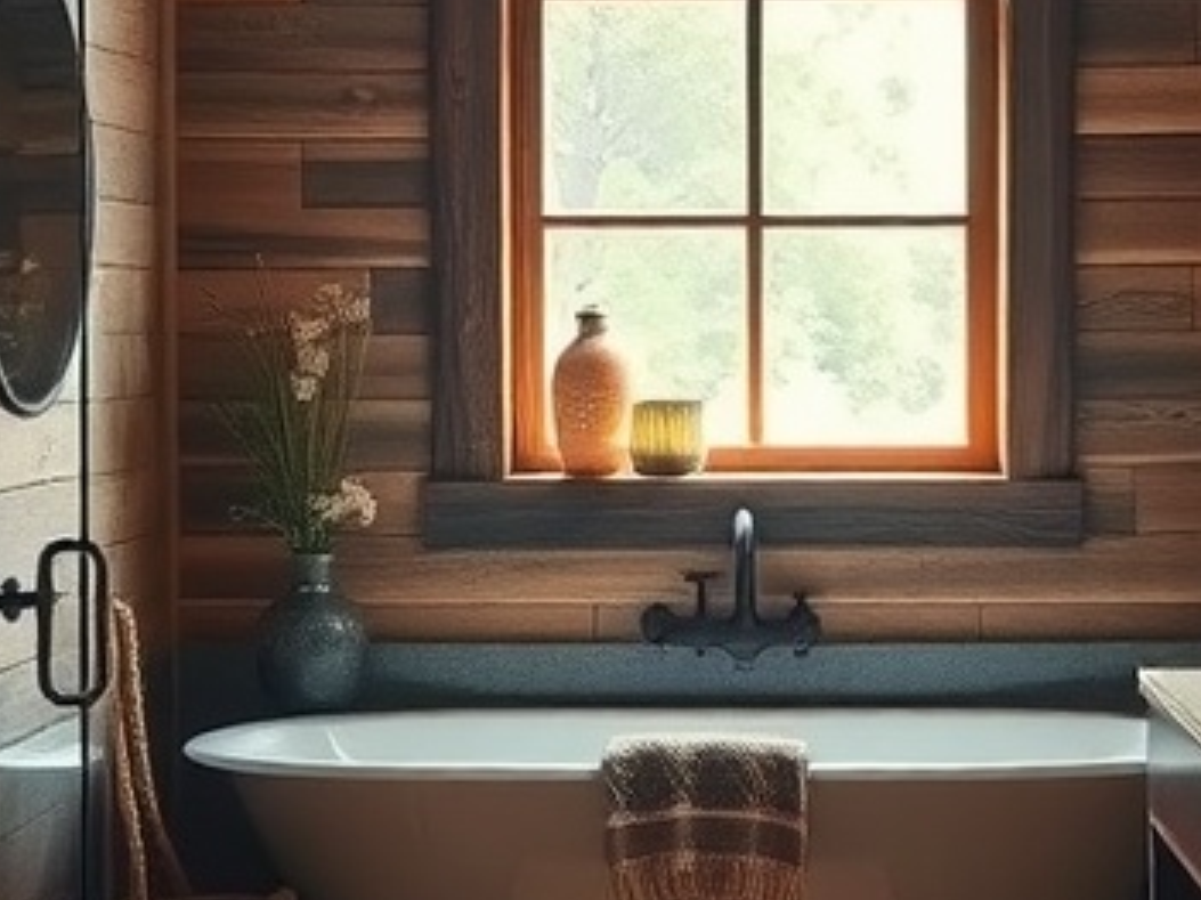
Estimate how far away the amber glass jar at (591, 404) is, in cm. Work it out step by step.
Endpoints: (591, 305), (591, 480)
Physical size ≈ 31.2 cm
Size in the image = 480 − 305 = 175 px
Focal length ≈ 3160 px
Depth = focal length × physical size ÷ size in the image = 3160 × 31.2 ÷ 175 = 563.4 cm
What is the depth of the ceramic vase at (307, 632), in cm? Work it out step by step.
Endpoints: (314, 551), (314, 714)
Physical size ≈ 28.5 cm
Size in the image = 714 − 551 = 163 px
Depth = focal length × physical size ÷ size in the image = 3160 × 28.5 ÷ 163 = 552.5 cm
